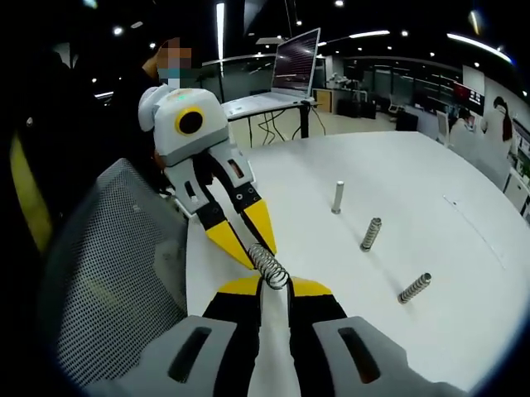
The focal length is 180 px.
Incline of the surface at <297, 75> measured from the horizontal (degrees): 77°
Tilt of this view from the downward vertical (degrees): 53°
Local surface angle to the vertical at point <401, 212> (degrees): 90°
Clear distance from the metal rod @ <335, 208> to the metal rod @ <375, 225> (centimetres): 7.5 cm
